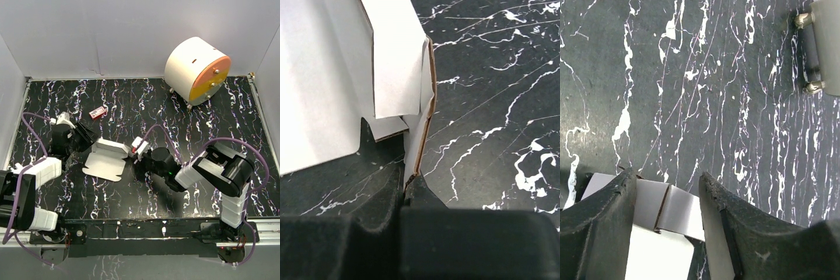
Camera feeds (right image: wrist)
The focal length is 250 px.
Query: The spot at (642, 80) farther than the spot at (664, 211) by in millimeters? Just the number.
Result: 82
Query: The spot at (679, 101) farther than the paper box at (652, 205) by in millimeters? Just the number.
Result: 116
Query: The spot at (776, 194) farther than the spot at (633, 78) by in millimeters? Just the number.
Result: 215
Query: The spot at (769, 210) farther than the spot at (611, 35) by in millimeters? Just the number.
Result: 211
